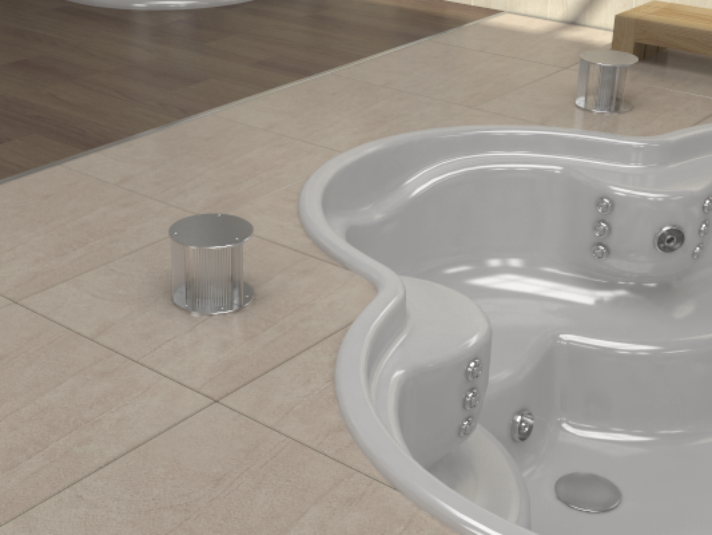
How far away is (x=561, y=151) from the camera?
2962mm

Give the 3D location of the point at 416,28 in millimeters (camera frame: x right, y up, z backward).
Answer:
(199, 792, -3932)

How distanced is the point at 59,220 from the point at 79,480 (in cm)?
92

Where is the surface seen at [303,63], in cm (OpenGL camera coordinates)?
(-16, 61, -353)

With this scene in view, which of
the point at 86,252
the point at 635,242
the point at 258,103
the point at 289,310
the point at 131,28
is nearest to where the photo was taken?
the point at 289,310

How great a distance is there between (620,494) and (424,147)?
0.92 meters

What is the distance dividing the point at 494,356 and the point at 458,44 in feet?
4.39

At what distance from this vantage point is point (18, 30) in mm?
3833

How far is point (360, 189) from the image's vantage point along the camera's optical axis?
2.80 meters

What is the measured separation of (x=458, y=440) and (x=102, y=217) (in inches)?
34.2

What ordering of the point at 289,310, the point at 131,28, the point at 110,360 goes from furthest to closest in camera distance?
the point at 131,28 → the point at 289,310 → the point at 110,360

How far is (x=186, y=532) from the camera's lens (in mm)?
1529

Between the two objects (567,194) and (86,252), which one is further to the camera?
(567,194)

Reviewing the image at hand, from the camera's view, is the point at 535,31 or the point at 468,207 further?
the point at 535,31

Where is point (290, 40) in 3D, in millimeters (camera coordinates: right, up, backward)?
(-210, 725, -3767)

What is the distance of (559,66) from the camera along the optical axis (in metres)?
3.55

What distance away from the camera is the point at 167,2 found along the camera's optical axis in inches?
162

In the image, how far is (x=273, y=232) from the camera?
7.87ft

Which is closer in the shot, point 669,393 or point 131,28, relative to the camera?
point 669,393

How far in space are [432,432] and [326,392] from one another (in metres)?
0.33

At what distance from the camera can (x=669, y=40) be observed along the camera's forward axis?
3.48 m

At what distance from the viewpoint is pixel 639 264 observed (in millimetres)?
2868

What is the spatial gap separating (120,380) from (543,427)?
52.0 inches
